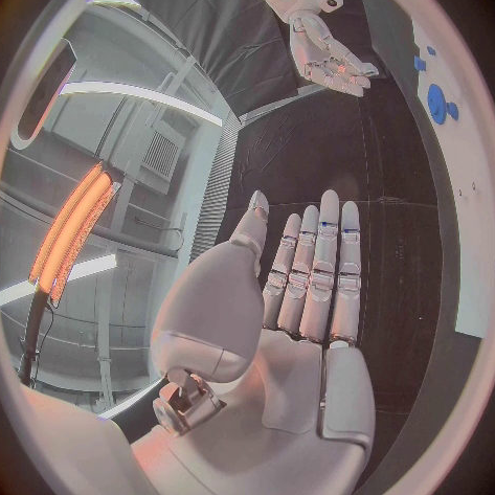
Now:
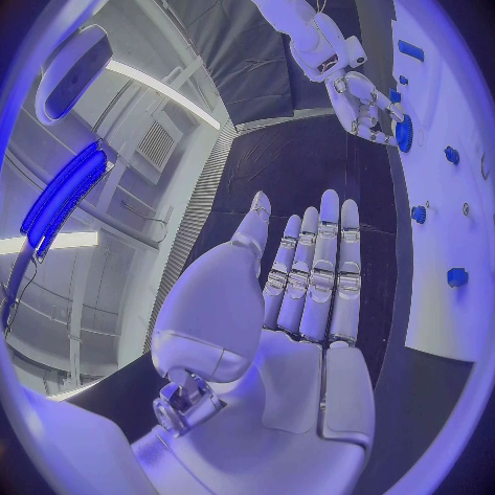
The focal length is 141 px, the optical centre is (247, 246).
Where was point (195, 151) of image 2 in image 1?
[200, 152]
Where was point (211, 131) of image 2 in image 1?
[214, 128]
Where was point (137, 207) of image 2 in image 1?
[151, 220]
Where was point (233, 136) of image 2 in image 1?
[238, 128]
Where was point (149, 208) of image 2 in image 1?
[162, 219]
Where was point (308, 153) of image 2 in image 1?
[320, 130]
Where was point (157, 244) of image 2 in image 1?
[175, 252]
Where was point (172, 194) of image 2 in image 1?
[183, 200]
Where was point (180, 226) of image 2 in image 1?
[196, 231]
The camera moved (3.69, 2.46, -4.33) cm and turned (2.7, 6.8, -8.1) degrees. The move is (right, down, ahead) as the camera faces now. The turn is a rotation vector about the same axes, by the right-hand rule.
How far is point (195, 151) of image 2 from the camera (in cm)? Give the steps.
Same point in image 1: (200, 152)
Lens distortion: too large to triangulate
Depth by eye ≈ 192.2 cm
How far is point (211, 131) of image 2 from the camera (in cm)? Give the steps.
Same point in image 1: (214, 128)
Lens distortion: too large to triangulate
Depth by eye ≈ 184.0 cm
